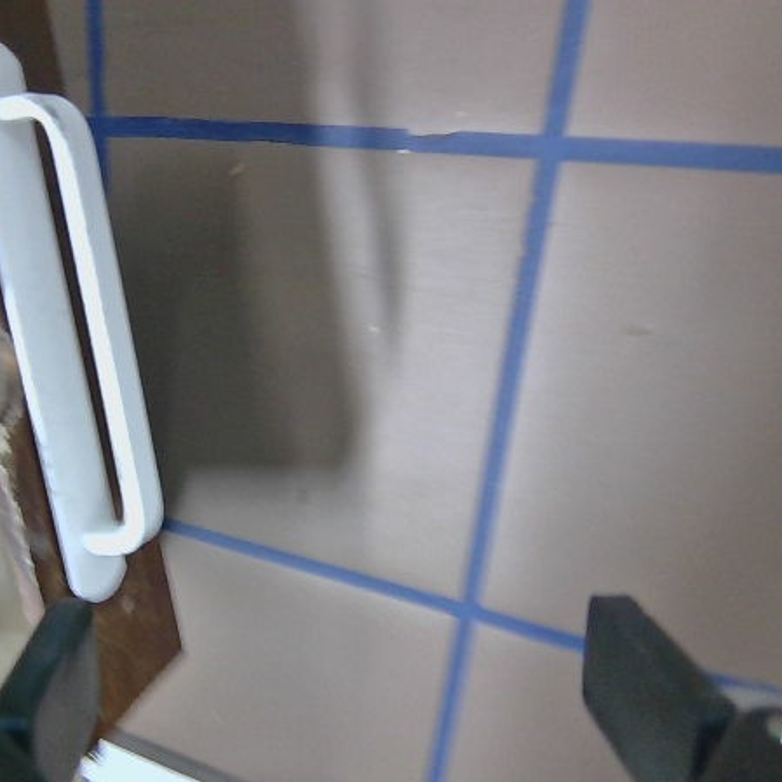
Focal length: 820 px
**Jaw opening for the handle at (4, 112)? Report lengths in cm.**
About 4.0 cm across.

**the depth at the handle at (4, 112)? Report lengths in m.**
Its depth is about 0.269 m.

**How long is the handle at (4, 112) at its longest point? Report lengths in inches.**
Maybe 7.5 in.

